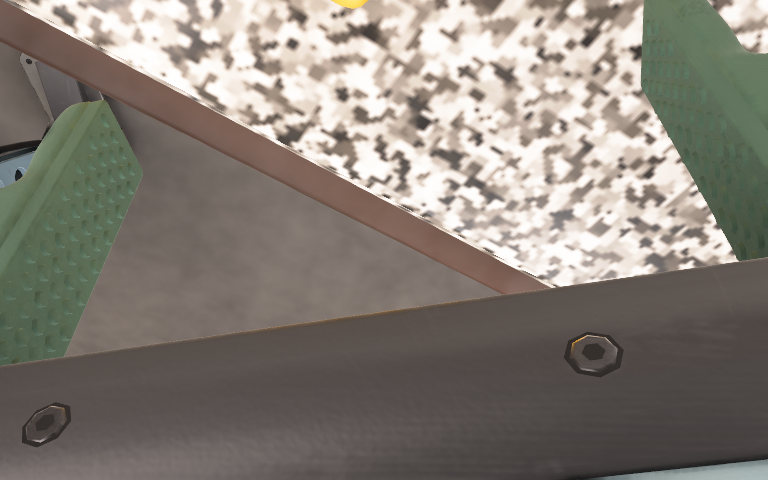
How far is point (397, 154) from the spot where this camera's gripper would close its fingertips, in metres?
0.088

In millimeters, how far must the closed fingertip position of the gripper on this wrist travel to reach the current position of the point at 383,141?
85

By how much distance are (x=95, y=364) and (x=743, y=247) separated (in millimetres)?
89

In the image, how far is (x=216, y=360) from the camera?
6.8 cm

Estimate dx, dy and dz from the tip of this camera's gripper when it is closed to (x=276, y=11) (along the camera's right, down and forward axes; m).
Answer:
(-0.028, -0.035, 0.055)

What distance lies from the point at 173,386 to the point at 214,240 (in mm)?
1212

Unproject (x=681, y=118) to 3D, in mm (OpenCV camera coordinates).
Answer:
(52, -21, 123)

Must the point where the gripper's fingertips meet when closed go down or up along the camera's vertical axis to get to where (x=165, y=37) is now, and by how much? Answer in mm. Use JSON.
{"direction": "up", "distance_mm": 29}

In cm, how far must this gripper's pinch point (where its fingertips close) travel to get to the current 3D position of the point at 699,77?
6.5

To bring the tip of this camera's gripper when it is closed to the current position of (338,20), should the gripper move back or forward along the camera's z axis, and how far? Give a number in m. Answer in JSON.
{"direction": "forward", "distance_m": 0.057}

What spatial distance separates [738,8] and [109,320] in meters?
1.358

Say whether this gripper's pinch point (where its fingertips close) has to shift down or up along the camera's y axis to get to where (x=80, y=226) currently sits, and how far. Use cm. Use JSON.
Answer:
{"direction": "down", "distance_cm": 2.9}

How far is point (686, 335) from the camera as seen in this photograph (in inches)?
2.34

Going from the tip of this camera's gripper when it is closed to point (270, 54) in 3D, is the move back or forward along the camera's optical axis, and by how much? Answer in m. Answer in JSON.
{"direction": "forward", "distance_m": 0.064}

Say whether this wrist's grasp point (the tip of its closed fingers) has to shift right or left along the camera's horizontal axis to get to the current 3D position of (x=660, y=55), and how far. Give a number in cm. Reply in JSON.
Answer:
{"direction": "right", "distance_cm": 5.4}

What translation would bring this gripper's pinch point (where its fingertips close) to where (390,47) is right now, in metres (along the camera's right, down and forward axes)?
(0.005, -0.026, 0.062)

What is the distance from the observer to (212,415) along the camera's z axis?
6.3cm

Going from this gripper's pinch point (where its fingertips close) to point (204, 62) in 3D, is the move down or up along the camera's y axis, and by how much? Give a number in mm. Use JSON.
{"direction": "up", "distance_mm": 23}

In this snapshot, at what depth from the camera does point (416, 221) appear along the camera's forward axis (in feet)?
1.013

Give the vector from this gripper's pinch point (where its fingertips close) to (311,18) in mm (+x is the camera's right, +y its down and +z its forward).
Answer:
(-18, -33, 56)
